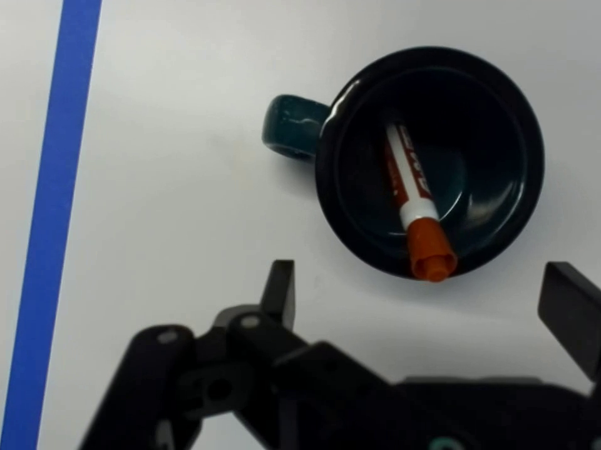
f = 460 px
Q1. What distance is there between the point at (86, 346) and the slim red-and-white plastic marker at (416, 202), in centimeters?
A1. Approx. 23.5 cm.

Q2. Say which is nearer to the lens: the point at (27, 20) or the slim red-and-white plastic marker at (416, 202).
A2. The slim red-and-white plastic marker at (416, 202).

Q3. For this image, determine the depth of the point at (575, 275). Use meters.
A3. Approx. 0.139 m.

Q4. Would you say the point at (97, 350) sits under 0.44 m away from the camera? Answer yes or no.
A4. Yes.

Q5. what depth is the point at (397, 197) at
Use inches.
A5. Approx. 8.5 in.

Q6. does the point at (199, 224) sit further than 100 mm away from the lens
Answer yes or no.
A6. Yes.

